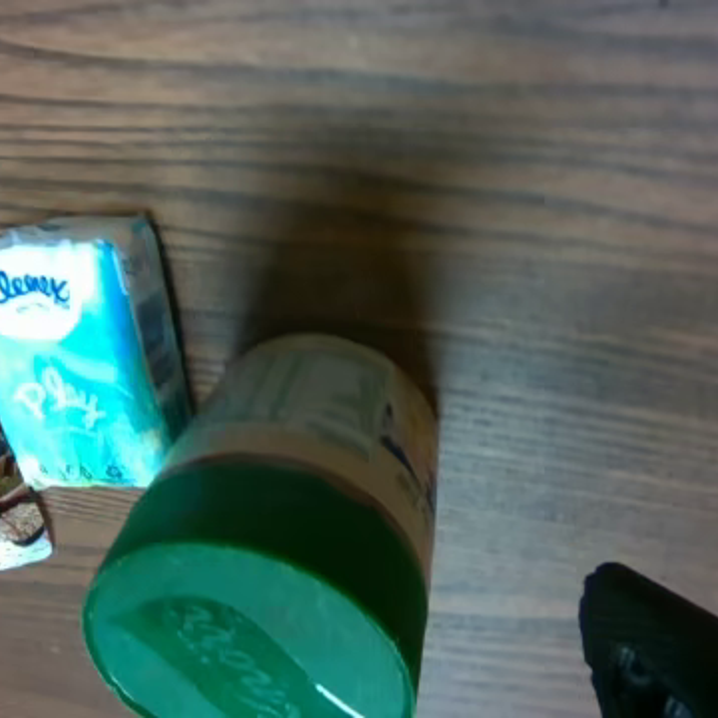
A robot must reject the incorrect claim about distance to the camera. Which does it reject: the small teal pack seen at 56,288 is nearer or the green ribbed lid seen at 256,605 is nearer? -> the small teal pack is nearer
For a grab at the centre of this view, which way would the grab be too far relative to the small teal pack seen at 56,288, left or right? -> right
If the picture were mirrored top-to-bottom, would the small teal pack seen at 56,288 then sit nearer the top edge than the green ribbed lid seen at 256,605? -> no
